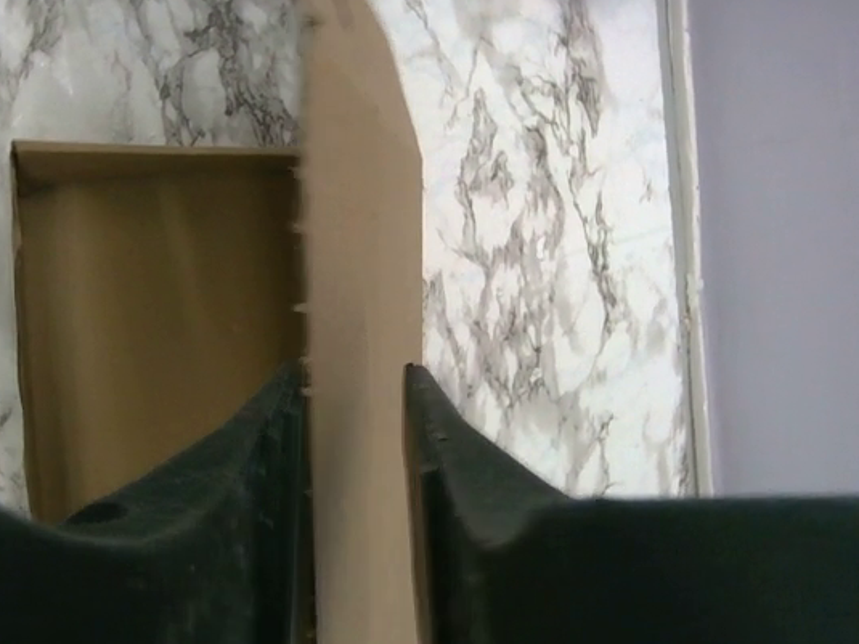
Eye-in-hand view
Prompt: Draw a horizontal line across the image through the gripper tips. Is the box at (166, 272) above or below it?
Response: Above

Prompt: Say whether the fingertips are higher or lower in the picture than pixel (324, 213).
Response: Lower

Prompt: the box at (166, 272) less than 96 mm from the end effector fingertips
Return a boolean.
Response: False

